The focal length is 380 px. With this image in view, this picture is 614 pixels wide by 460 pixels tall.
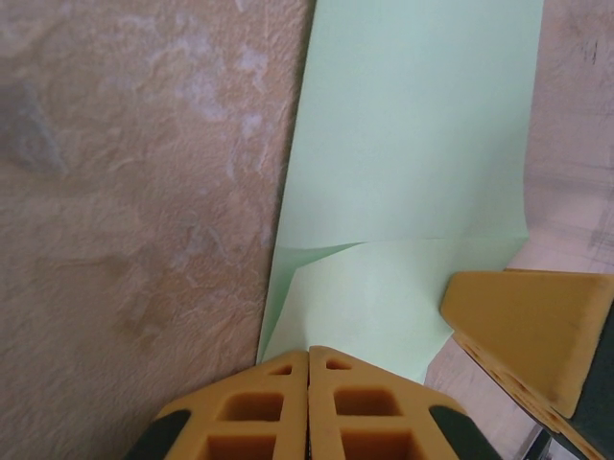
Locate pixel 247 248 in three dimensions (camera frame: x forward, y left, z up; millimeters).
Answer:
(73, 11, -4)

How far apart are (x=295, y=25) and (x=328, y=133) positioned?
0.022 metres

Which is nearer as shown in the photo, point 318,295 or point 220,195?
point 220,195

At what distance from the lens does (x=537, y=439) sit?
16.91 inches

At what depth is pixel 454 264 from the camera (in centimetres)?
13.6

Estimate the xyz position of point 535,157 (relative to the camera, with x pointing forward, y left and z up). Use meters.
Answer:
(0.174, -0.109, 0.033)

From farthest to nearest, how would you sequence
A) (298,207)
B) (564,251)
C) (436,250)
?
(564,251), (436,250), (298,207)

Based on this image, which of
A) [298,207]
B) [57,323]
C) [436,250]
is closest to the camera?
[57,323]

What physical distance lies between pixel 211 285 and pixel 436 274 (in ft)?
0.283

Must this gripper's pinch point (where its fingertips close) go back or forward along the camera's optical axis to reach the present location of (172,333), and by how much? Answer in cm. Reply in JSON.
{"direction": "back", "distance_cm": 2.8}

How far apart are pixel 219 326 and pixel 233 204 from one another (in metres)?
0.024

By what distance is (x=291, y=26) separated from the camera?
67 millimetres

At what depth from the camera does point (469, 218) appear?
0.448ft

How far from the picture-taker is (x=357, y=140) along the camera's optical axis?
0.086 m

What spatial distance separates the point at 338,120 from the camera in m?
0.080

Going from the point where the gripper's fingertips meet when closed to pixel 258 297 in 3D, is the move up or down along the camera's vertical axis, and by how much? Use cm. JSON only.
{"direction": "up", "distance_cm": 2.0}

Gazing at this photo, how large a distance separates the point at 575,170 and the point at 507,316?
0.605 feet

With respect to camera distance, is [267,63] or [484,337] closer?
[267,63]

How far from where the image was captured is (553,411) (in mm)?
88

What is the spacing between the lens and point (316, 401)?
0.066 meters

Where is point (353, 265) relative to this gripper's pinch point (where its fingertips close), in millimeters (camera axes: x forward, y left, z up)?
(3, -12, 24)

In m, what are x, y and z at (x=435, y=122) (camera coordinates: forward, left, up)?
(0.105, -0.037, 0.030)

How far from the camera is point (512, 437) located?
1.076 feet

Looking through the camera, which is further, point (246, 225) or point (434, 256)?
point (434, 256)

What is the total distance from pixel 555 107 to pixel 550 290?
0.124m

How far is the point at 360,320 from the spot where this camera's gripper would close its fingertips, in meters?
0.021
